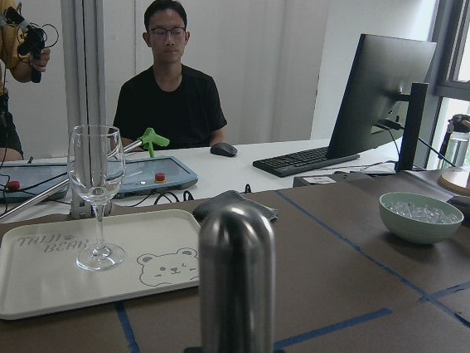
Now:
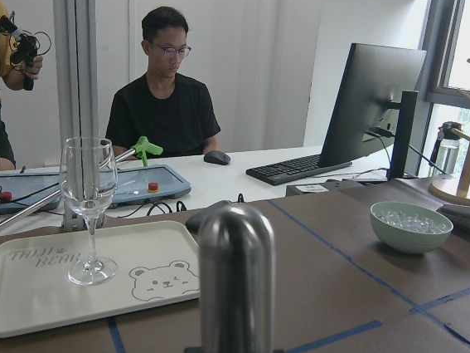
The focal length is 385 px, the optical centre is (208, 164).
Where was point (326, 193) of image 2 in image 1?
[333, 185]
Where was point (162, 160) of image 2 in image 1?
[168, 152]
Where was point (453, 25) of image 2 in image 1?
[464, 17]
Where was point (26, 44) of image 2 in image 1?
[33, 36]
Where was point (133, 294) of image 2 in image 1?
[140, 280]
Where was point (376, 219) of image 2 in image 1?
[385, 210]
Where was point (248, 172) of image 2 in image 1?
[255, 164]
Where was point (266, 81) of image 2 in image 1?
[273, 75]
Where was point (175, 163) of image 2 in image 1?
[182, 154]
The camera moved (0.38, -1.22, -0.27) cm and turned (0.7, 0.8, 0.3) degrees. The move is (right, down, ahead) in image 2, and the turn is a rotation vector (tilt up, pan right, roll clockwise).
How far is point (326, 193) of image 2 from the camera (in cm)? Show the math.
Same point in image 1: (333, 185)
Lens distortion: small
Without the rotation = (333, 185) rotated by (-0.7, -0.8, -0.3) degrees = (327, 189)
Parallax in y = 189 - 193 = -4 px, too small to triangulate
Estimated depth ~ 93.1 cm
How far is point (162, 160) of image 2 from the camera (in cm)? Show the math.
Same point in image 1: (168, 152)
Lens distortion: small
Without the rotation = (168, 152) rotated by (-0.7, -0.8, -0.3) degrees = (163, 157)
Parallax in y = 157 - 160 = -3 px, too small to triangulate
Estimated depth ~ 146.4 cm
